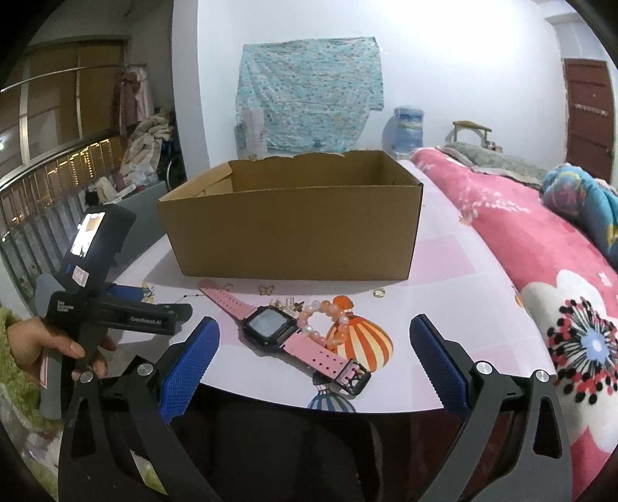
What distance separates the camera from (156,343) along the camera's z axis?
18.7 centimetres

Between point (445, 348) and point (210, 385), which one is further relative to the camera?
point (210, 385)

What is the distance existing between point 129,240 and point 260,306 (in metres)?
1.172

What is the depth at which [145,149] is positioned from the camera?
1.154 metres

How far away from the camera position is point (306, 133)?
62.65 inches

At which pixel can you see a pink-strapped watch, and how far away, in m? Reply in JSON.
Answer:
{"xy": [278, 328], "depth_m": 0.194}

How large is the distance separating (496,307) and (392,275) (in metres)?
0.117

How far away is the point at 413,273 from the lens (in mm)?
242

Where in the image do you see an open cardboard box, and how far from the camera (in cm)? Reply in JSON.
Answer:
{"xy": [293, 239], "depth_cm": 23.3}

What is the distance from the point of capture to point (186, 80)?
1012 mm

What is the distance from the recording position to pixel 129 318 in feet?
0.380

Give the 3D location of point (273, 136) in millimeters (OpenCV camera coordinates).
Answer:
(-320, -871, 1612)

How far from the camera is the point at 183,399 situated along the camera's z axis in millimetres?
64

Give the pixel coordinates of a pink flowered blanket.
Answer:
[541,270]

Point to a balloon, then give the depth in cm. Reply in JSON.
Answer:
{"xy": [362, 340], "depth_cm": 18.5}

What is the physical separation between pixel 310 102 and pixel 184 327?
1693 mm

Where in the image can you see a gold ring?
(379, 293)

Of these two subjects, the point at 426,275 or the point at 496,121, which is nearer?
the point at 426,275

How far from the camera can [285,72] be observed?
131.3 centimetres

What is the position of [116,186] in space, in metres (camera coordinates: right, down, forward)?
(-1.226, -0.409, 1.029)

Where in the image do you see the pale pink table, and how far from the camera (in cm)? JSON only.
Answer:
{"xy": [455, 293], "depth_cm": 20.1}

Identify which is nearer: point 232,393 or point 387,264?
point 232,393

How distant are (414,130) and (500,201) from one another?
1.366 meters
